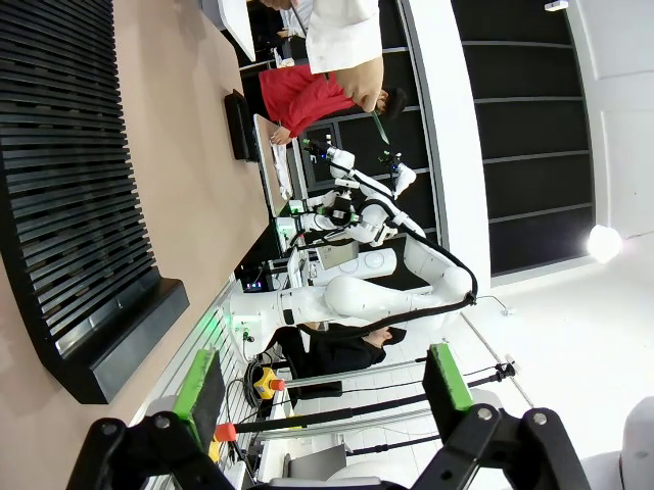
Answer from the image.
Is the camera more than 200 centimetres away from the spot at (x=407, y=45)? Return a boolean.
True

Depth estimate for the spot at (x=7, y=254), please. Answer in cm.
16.7 centimetres

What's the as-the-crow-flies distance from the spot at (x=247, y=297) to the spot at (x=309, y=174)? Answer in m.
4.223 metres

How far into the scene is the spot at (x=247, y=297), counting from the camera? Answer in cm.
109.2 centimetres

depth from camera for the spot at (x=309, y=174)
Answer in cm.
513.5 centimetres

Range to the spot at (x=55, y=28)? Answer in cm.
19.3 centimetres

